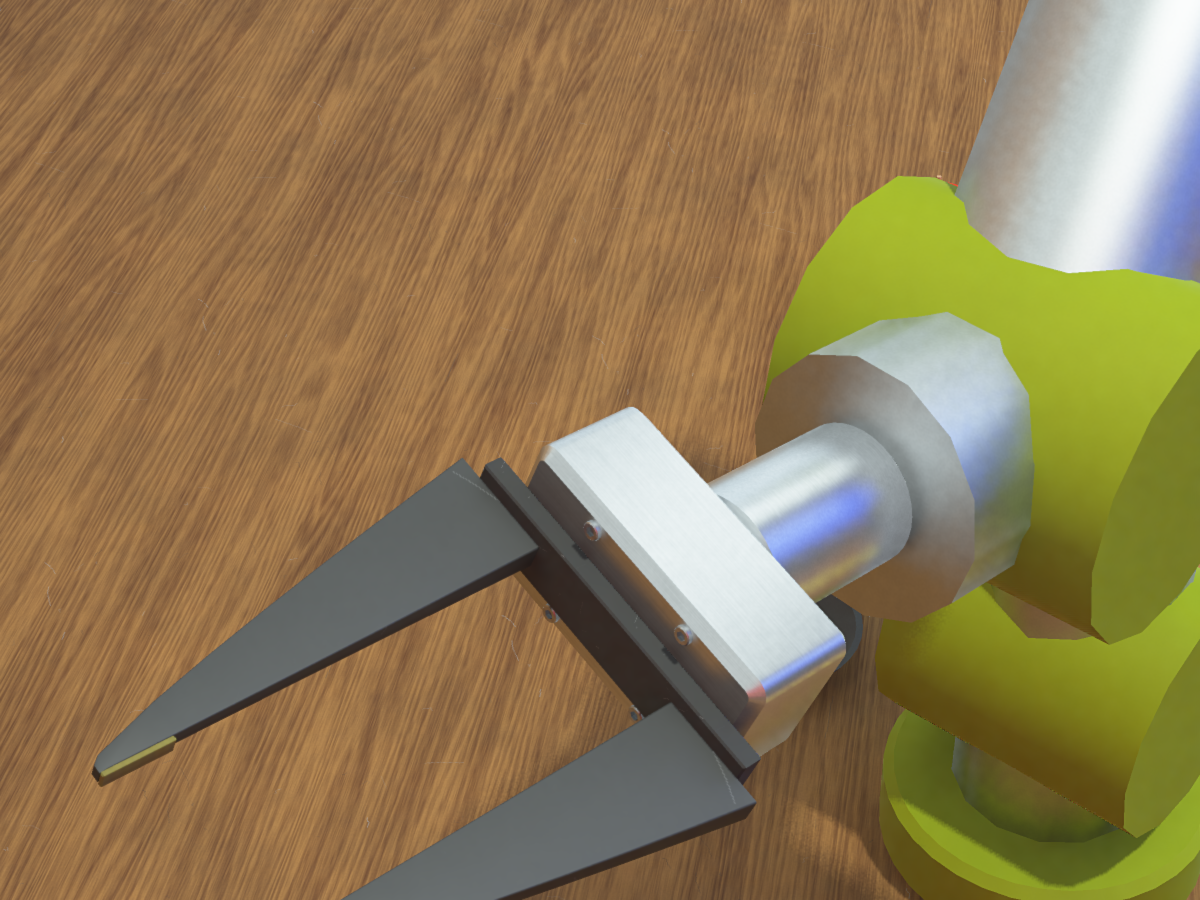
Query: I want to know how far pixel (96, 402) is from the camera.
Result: 111.8 centimetres.
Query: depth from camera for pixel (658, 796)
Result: 48.2 centimetres.
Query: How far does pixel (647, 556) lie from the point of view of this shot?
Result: 50.1 centimetres.
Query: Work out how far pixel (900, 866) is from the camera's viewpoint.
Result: 85.4 centimetres.
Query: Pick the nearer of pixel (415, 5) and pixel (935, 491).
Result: Pixel (935, 491).
